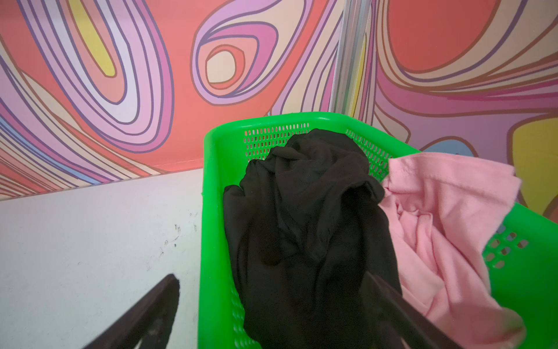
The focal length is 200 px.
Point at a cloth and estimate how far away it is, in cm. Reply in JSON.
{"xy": [309, 295], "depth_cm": 16.4}
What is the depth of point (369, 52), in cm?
36.8
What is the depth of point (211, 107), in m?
0.411
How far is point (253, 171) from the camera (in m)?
0.260
